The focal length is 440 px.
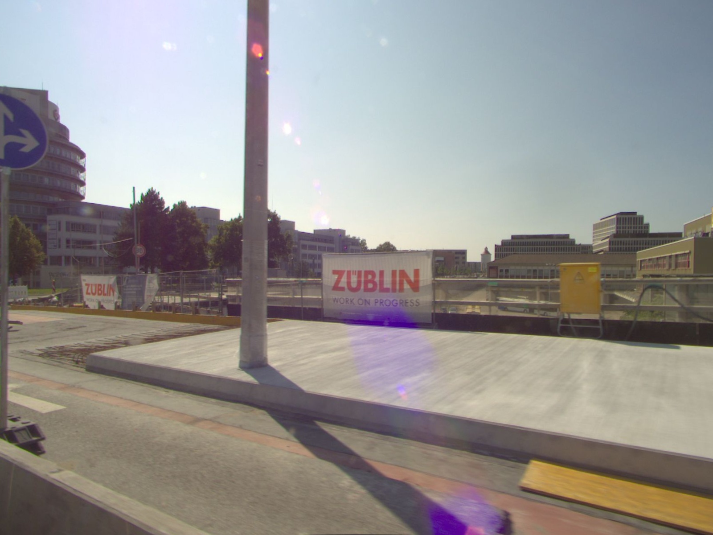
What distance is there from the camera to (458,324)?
405 inches

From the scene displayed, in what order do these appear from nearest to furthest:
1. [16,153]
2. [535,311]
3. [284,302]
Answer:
[16,153] → [535,311] → [284,302]

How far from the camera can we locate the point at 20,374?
728cm

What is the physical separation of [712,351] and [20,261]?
60.2 meters

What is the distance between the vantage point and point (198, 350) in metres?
7.89

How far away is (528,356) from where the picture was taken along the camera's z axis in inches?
270

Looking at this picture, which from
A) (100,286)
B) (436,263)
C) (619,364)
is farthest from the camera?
(100,286)

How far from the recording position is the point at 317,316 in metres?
12.7

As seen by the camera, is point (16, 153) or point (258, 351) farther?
point (258, 351)

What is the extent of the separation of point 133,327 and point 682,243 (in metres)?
93.9

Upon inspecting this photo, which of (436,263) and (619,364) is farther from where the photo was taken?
(436,263)

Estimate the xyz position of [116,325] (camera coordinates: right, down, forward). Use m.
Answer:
(-7.57, 1.76, 13.77)

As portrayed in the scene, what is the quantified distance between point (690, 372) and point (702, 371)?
0.86 ft

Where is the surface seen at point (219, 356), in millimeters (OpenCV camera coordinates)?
(-2302, 1440, 7309)

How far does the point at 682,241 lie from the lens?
79.2m

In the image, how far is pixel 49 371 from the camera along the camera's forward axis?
7.56 metres

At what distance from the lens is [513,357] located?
6865 millimetres

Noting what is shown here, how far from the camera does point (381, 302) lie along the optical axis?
11.4 meters

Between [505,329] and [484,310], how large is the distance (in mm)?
622

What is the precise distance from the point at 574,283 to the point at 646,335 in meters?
1.58

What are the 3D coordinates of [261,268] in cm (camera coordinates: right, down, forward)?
(-141, 2, 647)

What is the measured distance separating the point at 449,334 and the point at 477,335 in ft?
1.92

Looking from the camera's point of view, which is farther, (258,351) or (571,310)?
(571,310)
